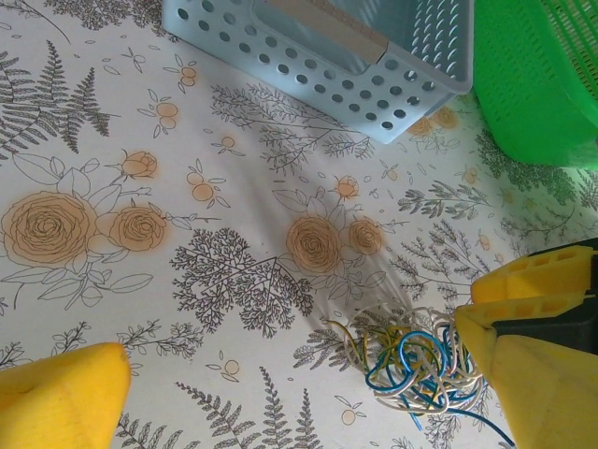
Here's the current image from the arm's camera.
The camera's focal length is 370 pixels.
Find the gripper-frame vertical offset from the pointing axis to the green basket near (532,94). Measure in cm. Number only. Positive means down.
-3.7
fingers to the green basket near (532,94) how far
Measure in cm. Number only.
32.7
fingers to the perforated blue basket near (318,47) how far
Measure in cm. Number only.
20.9
